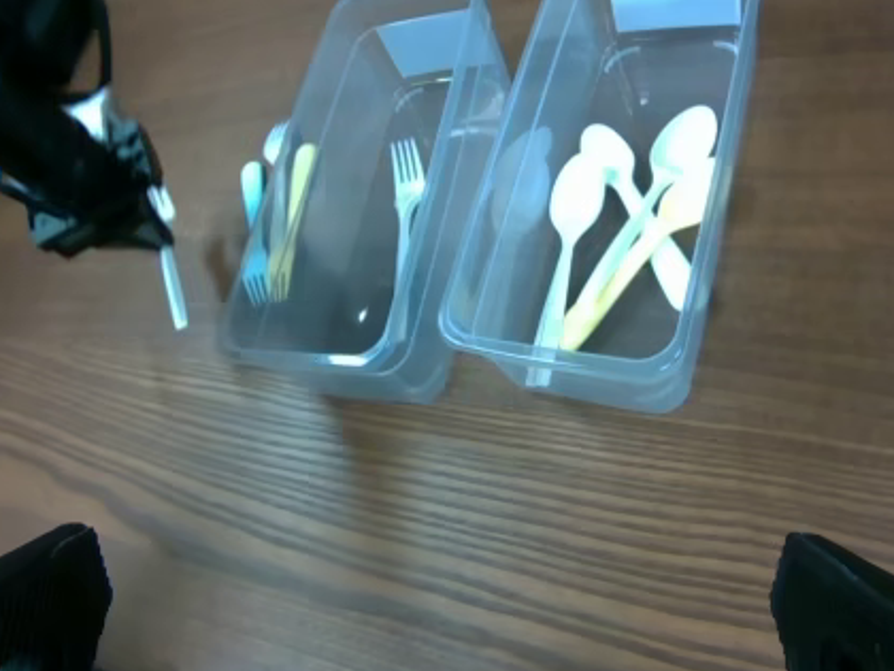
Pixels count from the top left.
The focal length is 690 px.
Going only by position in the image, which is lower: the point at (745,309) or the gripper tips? the gripper tips
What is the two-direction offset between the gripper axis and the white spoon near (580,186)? 95 mm to the right, then 50 mm down
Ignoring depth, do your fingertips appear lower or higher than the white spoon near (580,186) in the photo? lower
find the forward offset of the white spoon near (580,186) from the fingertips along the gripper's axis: about 397 mm
